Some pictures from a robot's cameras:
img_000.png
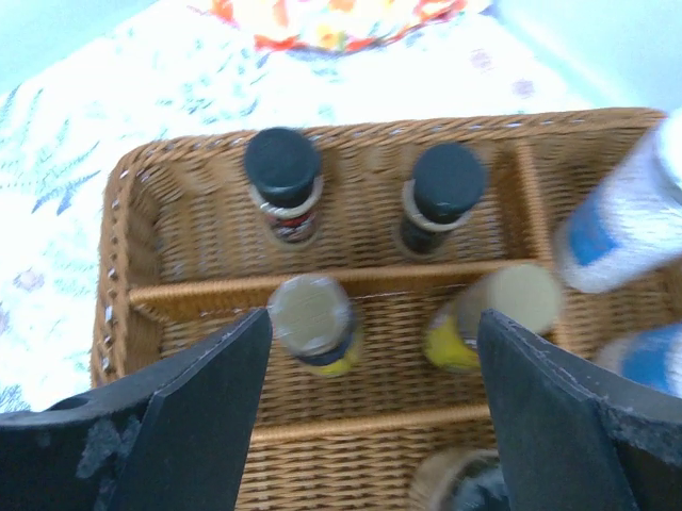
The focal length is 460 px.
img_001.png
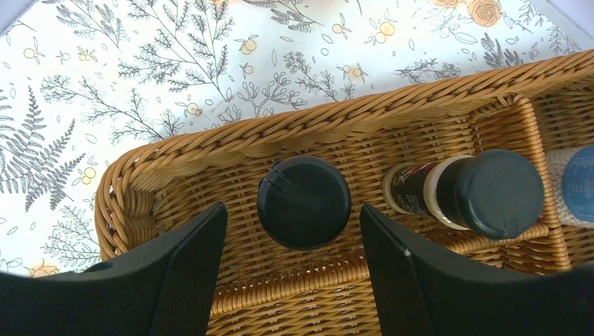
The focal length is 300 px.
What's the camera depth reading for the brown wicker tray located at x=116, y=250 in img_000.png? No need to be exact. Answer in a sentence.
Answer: As far as I can tell, the brown wicker tray located at x=116, y=250 in img_000.png is 29 centimetres from the camera.
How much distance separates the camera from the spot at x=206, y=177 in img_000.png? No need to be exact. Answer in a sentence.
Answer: Looking through the camera, the spot at x=206, y=177 in img_000.png is about 33 centimetres away.
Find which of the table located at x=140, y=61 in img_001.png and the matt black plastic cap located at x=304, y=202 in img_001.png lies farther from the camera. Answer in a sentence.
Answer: Given the table located at x=140, y=61 in img_001.png and the matt black plastic cap located at x=304, y=202 in img_001.png, the farther one from the lens is the table.
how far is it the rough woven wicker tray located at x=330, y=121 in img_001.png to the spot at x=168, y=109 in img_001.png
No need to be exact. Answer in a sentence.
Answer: Measured point to point, the rough woven wicker tray located at x=330, y=121 in img_001.png and the spot at x=168, y=109 in img_001.png are 14 centimetres apart.
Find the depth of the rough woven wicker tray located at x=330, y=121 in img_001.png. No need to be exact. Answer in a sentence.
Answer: Measured from the camera, the rough woven wicker tray located at x=330, y=121 in img_001.png is 19 centimetres away.
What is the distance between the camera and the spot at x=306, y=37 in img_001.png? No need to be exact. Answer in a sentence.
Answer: As far as I can tell, the spot at x=306, y=37 in img_001.png is 25 centimetres from the camera.
